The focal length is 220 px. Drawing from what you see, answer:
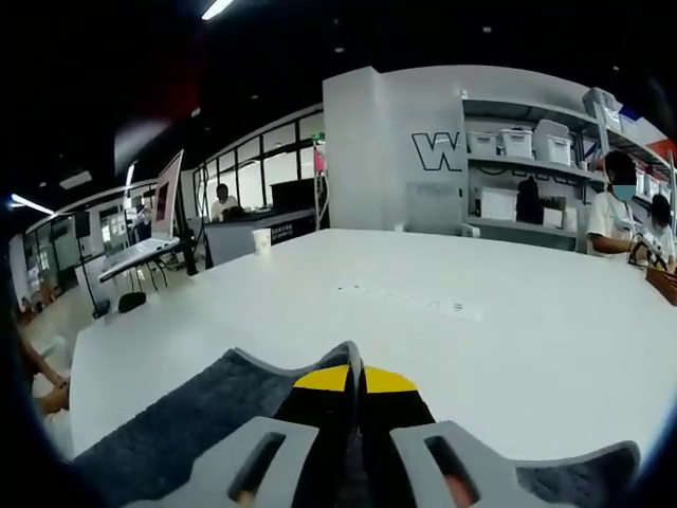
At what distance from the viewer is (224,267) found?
2.073 feet

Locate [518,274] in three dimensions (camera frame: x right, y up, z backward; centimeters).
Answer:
(41.0, -2.3, -43.6)

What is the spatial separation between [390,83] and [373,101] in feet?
1.415

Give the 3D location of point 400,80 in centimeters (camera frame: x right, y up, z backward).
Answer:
(59.5, 225.4, -198.4)

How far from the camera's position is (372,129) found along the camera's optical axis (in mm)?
2188

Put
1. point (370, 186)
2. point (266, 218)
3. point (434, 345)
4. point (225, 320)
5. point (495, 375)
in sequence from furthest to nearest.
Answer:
point (370, 186) > point (266, 218) > point (225, 320) > point (434, 345) > point (495, 375)

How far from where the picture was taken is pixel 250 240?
2.129 m

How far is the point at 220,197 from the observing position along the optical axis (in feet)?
9.076

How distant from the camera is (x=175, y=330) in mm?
293

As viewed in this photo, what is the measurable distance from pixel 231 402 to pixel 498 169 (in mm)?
2665

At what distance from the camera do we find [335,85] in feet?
7.058

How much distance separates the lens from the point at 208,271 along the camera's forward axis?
1.980 feet

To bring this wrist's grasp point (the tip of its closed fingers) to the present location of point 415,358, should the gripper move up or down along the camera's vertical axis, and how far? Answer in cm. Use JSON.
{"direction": "down", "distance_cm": 5.5}

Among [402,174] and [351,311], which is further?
[402,174]

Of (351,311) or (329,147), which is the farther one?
(329,147)

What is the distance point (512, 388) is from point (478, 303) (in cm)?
19.8

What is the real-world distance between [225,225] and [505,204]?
9.603 feet

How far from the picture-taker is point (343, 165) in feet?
8.193

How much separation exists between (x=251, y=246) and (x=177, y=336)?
6.683 feet

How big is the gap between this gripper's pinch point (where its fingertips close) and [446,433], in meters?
0.082

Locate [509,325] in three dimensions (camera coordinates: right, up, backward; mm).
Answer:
(240, -91, -269)

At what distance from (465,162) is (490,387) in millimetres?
1842

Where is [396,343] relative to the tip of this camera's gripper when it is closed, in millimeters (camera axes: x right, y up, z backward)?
(46, -46, -145)

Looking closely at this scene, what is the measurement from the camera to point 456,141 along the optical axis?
6.569ft

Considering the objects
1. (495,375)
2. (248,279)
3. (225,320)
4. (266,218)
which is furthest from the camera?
(266,218)

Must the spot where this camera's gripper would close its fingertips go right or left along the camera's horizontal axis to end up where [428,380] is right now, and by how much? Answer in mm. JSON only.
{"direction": "right", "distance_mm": 71}
